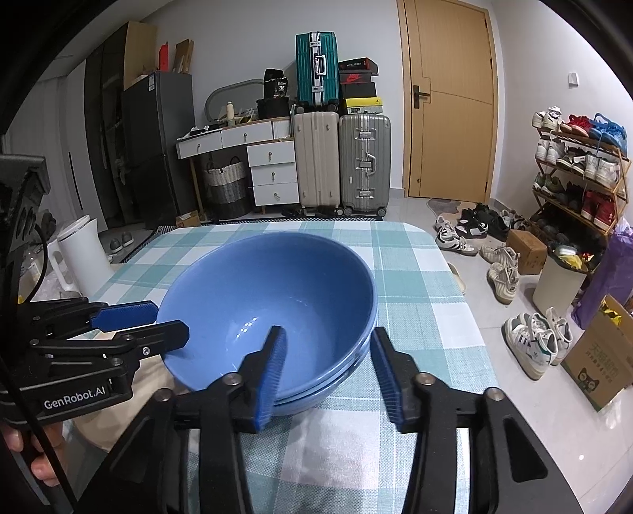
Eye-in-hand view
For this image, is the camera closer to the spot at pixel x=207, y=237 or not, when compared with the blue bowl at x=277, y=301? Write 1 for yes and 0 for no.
0
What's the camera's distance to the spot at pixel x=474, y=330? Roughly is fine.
28 cm
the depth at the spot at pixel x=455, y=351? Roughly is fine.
26 cm
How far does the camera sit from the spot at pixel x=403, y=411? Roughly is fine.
7 cm
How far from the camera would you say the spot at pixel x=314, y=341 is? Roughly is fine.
22 cm
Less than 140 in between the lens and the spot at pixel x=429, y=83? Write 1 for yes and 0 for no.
1
